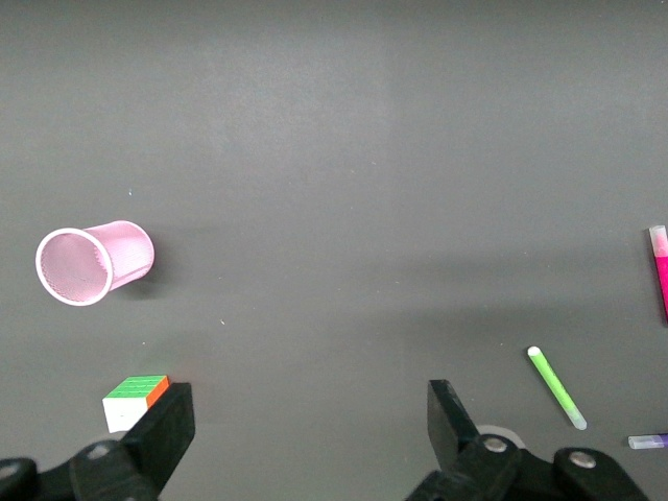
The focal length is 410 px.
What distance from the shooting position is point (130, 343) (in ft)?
1.863

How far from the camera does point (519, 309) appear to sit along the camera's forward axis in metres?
0.511

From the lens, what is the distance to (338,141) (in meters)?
0.488

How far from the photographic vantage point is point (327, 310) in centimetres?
53.3

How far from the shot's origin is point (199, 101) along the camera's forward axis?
0.493 metres

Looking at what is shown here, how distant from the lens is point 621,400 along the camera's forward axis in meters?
0.522

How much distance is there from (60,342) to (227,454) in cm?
29.1

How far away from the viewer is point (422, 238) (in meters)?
0.503

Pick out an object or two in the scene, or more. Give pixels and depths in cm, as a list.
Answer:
- colour cube (137, 400): 51.5 cm
- pink cup (92, 263): 49.4 cm

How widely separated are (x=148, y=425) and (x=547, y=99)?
50.5cm

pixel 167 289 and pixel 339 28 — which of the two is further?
pixel 167 289

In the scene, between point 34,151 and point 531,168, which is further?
point 34,151

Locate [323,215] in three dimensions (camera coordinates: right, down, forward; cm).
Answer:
(-1.8, -4.9, 50.8)

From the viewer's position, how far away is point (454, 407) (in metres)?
0.127

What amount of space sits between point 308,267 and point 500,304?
0.816 ft

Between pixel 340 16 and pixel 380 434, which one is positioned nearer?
pixel 340 16

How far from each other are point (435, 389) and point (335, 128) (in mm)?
398

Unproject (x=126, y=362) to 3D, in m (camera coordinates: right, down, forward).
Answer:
(-0.301, 0.154, 0.575)
